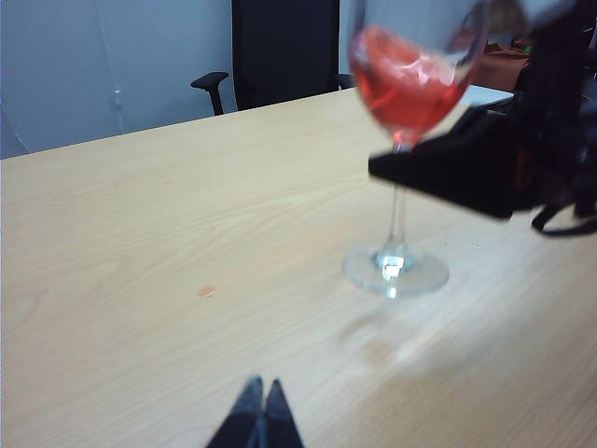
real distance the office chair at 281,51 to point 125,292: 162.4 cm
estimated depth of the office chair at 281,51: 177.8 cm
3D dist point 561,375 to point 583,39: 20.3 cm
